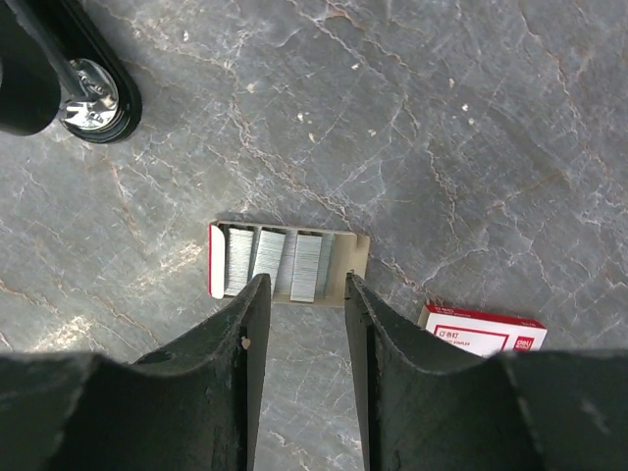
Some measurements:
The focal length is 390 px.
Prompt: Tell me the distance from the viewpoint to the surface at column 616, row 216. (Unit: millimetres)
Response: about 200 millimetres

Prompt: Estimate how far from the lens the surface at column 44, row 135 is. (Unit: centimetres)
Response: about 17.6 centimetres

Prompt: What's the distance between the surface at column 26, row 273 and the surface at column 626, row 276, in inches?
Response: about 12.7 inches

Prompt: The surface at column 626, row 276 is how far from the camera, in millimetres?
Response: about 211 millimetres

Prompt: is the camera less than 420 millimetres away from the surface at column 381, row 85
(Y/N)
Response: Y

